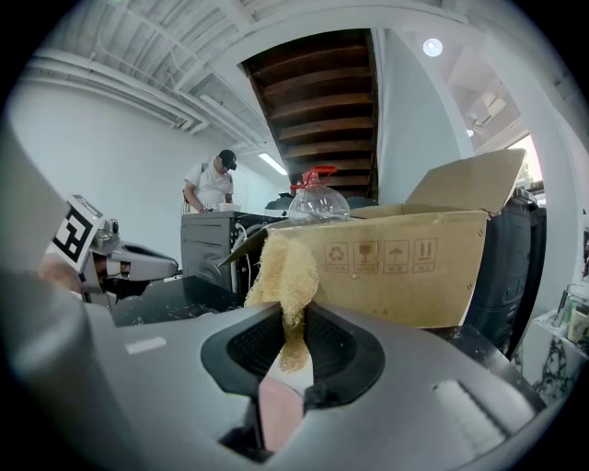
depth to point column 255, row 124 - 198 centimetres
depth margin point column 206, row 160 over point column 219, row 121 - 46 centimetres
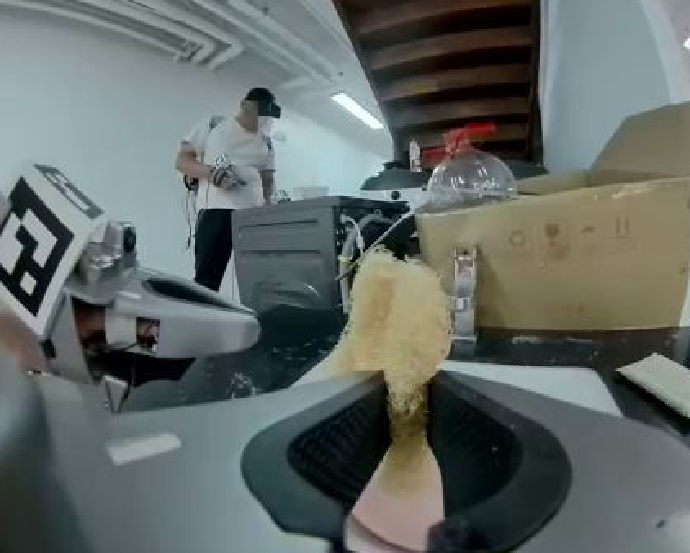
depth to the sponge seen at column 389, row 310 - 10 centimetres
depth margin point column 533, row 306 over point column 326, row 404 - 28 centimetres
